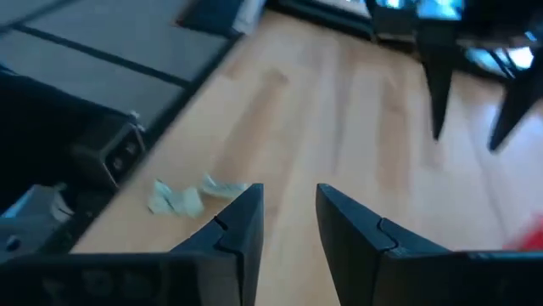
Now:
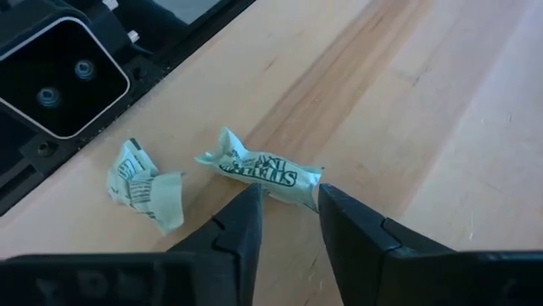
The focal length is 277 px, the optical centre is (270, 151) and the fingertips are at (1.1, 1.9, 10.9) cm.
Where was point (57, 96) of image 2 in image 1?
[120, 163]
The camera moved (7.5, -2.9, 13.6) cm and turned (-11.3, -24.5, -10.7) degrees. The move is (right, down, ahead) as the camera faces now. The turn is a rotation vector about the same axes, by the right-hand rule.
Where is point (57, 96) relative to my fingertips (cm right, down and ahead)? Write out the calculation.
Match in image 1: (120, 163)
Lens distortion: small
Without the rotation = (120, 163) rotated by (11.3, 24.5, 10.7) degrees = (255, 94)
Shift in x = 255 - 57 = 198 px
Pixels from centre = 255 - 270 = -15 px
Depth = (focal length × move right - pixels from centre × move ahead) / shift = (277 × 7.5 - (-15) × 13.6) / 198 = (2077.5 - (-204)) / 198 = 2281.5 / 198 = 11.5 cm
Right of the camera ≈ -9.0 cm
Down from the camera ≈ -2.3 cm
From the fingertips = (right, down, depth) - fingertips = (-9.0, -2.3, 11.5) - (1.1, 1.9, 10.9) = (-10.1, -4.2, 0.6) cm
Would the fingertips close on that exact spot? no
